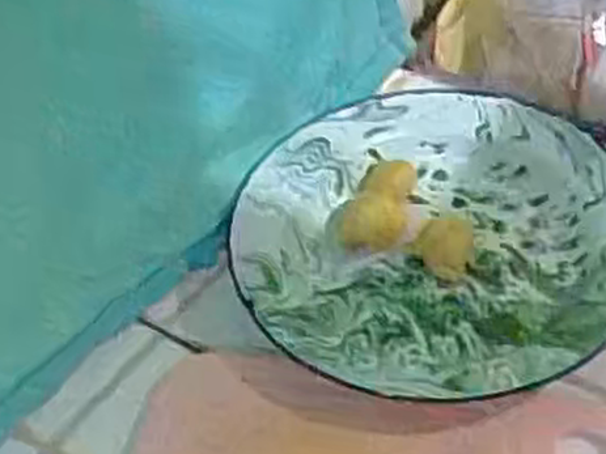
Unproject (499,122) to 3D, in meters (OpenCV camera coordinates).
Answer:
(0.112, -0.060, 0.596)

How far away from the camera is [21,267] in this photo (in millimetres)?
526

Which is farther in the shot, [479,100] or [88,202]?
[479,100]

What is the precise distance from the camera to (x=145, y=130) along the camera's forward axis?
53.0cm

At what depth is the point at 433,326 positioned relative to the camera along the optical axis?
53.2cm

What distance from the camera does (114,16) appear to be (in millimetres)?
495

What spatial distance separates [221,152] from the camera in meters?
0.559

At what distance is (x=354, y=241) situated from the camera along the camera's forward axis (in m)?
0.569

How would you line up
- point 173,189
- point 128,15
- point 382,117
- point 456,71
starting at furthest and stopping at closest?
point 456,71
point 382,117
point 173,189
point 128,15

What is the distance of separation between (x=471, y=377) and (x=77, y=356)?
7.82 inches

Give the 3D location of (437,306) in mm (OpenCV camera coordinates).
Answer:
(69, 41, 539)

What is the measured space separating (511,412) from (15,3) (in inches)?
11.67

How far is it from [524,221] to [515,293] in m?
0.051

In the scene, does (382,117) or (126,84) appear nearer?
(126,84)

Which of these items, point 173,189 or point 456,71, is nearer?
point 173,189

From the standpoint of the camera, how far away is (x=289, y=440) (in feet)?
1.592

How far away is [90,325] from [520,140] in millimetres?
257

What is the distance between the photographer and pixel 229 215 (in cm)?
57.4

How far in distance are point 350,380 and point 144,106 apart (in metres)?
0.169

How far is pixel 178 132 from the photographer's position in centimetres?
53.8

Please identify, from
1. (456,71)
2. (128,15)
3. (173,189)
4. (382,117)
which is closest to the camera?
(128,15)

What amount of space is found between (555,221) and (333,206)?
0.124m

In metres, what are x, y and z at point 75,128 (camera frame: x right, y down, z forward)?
(-0.111, -0.048, 0.518)
